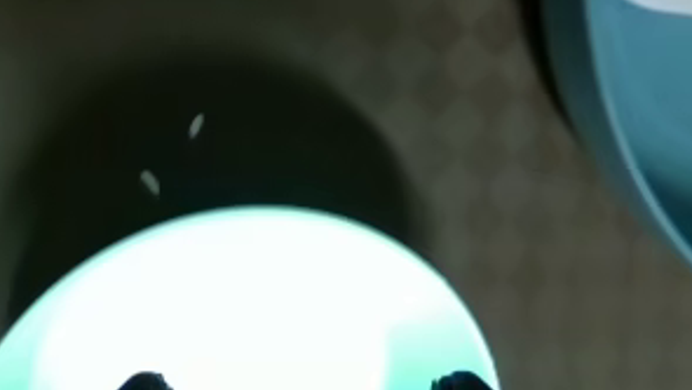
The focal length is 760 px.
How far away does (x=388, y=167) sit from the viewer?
21.0cm

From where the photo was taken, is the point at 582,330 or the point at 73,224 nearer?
the point at 73,224

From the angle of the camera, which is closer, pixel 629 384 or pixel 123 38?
pixel 123 38

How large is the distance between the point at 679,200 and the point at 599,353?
2.09 inches

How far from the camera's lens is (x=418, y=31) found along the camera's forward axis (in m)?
0.206

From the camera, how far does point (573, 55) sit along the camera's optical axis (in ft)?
0.612

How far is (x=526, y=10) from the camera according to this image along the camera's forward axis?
0.709ft

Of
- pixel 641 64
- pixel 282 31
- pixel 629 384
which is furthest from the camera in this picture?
pixel 629 384

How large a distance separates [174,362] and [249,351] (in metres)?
0.020

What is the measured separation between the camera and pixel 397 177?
0.211 metres

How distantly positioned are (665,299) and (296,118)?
0.135 metres

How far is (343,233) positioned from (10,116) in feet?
0.279

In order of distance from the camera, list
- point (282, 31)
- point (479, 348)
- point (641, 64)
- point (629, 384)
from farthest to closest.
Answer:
point (629, 384) → point (641, 64) → point (282, 31) → point (479, 348)

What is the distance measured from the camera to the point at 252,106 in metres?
0.194

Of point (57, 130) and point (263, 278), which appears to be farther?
point (263, 278)

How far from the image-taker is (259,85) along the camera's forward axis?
19.4 centimetres

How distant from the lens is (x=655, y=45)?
0.230m

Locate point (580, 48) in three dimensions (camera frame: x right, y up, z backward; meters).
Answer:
(0.055, 0.035, -0.181)

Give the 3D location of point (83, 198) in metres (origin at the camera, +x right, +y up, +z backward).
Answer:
(-0.065, -0.001, -0.184)

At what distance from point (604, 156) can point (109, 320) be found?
0.131 m

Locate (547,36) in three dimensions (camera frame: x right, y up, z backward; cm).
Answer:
(5.2, 4.2, -20.1)

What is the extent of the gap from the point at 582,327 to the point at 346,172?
9.3cm

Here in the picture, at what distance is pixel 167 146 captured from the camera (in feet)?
0.620
